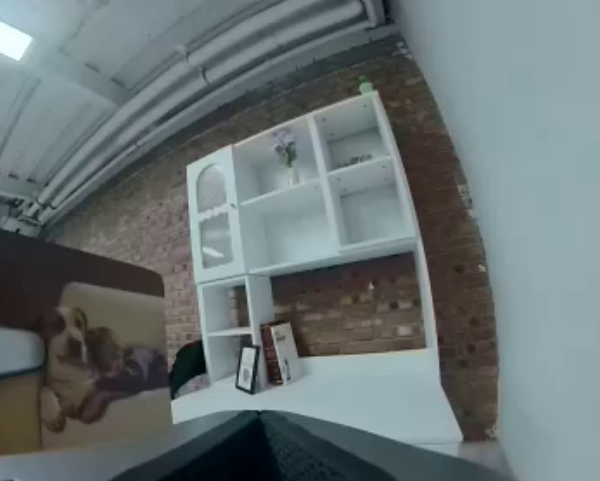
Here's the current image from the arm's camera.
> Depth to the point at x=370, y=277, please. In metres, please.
Roughly 1.247 metres.
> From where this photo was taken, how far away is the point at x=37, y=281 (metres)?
That's 0.127 metres.
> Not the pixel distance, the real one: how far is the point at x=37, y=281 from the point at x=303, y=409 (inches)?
Estimated: 32.9 inches.
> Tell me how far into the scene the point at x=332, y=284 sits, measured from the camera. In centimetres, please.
About 130.1 centimetres.
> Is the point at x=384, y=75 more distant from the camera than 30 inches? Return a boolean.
True
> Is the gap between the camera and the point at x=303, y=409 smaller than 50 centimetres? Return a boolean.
False
